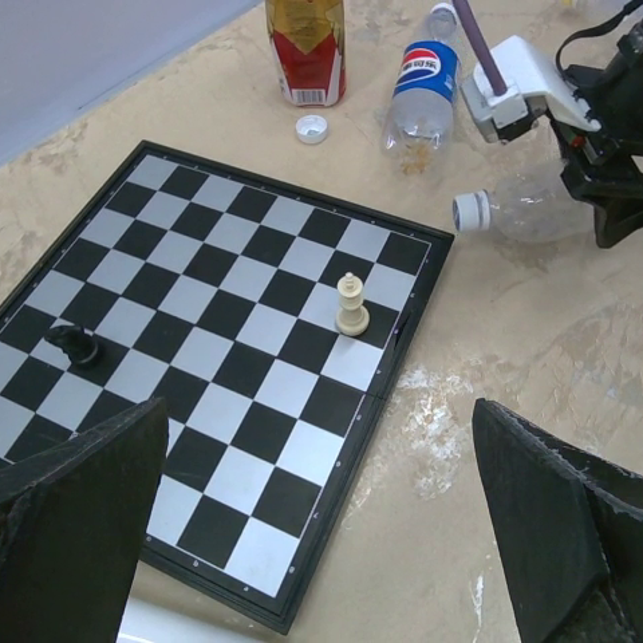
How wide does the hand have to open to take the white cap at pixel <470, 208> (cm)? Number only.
2.9
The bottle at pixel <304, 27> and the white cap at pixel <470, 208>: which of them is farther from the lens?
bottle
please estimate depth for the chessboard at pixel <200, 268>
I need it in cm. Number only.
42.8
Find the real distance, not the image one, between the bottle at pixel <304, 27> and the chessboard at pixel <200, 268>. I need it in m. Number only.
0.244
